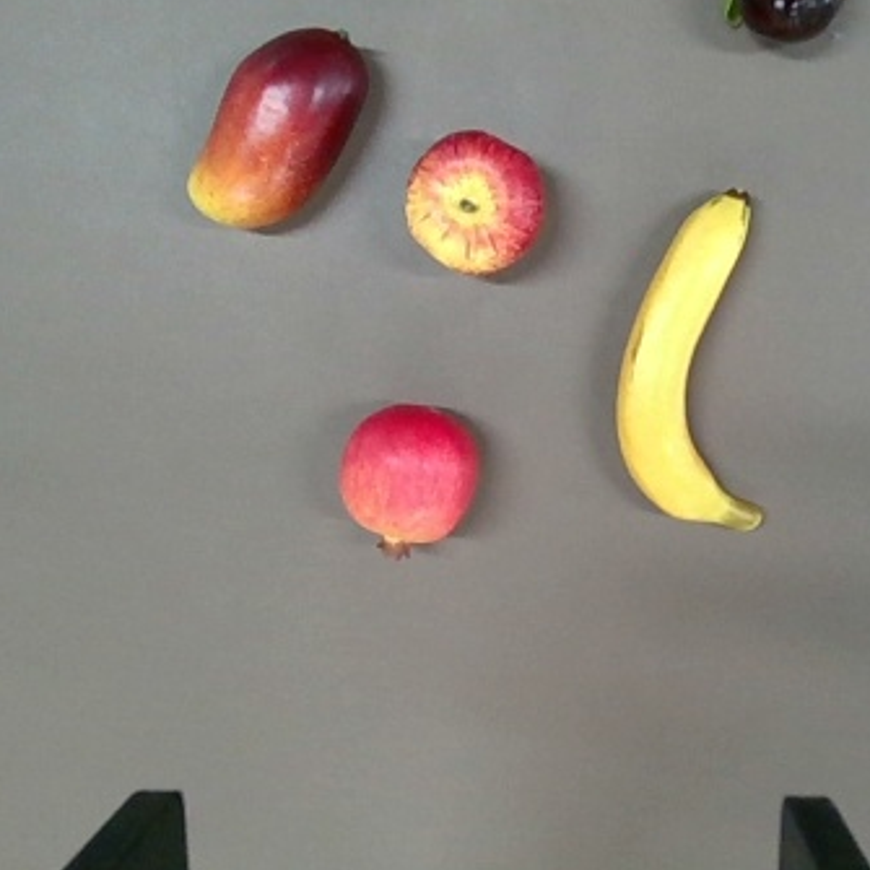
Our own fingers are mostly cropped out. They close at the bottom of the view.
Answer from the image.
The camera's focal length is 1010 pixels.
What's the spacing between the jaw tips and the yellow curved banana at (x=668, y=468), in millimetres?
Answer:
~416 millimetres
